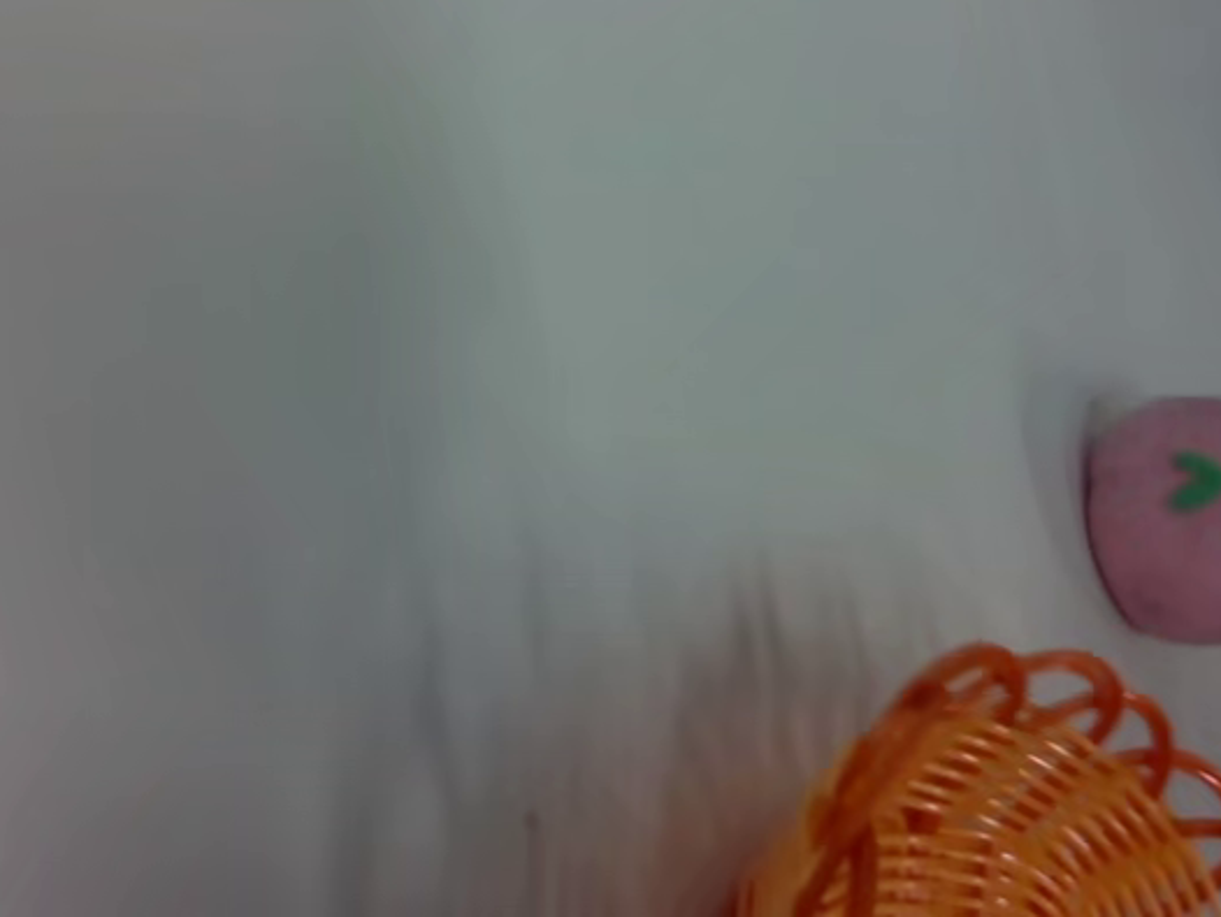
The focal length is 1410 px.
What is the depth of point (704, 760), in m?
0.220
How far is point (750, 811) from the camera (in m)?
0.225
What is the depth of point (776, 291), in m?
0.274
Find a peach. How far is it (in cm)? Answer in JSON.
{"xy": [1175, 542], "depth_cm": 32.7}
